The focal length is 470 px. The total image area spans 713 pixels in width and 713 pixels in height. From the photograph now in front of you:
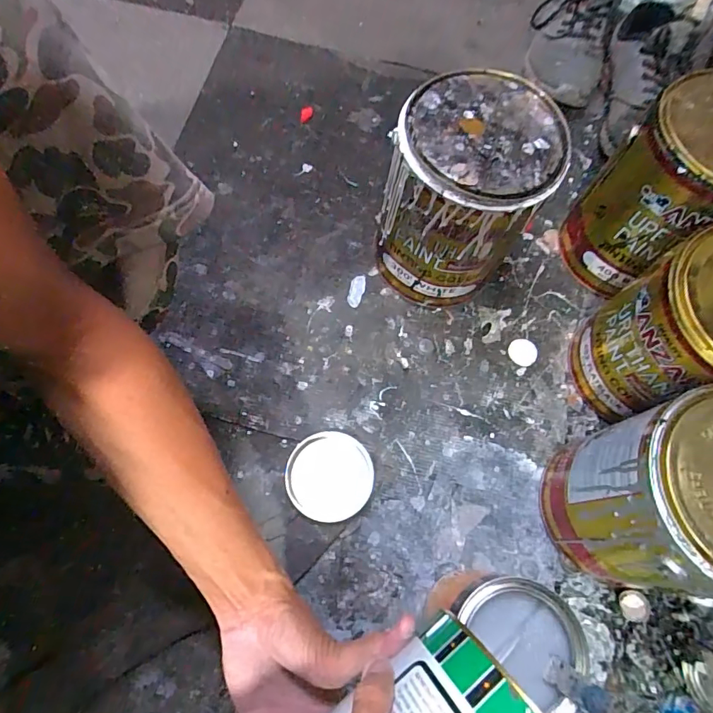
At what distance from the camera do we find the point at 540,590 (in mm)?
394

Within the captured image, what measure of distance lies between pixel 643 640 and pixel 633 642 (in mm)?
11

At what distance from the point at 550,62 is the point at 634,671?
2.683 ft

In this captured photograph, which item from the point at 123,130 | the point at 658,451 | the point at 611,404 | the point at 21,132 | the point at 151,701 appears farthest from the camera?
the point at 611,404

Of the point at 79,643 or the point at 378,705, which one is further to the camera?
the point at 79,643

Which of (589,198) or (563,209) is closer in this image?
(589,198)

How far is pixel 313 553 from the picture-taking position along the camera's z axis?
1.639 feet

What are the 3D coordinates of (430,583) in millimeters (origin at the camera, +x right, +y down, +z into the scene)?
(80, 246, 509)

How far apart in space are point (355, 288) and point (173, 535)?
37.5 centimetres

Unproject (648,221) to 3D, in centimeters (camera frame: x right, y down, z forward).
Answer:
(31.7, -14.6, 51.1)

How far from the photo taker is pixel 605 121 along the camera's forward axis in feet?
2.303

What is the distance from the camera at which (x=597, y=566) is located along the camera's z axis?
485 mm

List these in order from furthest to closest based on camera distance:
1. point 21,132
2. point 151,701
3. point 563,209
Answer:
point 563,209 > point 151,701 > point 21,132

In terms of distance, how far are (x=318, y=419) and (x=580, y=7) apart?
0.739 m

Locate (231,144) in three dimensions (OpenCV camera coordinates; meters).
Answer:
(-0.183, -0.309, 0.687)

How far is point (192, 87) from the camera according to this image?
724 mm

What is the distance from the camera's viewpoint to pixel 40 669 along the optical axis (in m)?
0.447

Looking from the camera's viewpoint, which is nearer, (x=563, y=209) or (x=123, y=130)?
(x=123, y=130)

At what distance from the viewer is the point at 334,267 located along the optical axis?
622 millimetres

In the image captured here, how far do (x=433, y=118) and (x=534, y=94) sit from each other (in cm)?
11.0

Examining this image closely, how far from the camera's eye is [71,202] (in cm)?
29.5

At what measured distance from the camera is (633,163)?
50.3 centimetres

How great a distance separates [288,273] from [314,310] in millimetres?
65
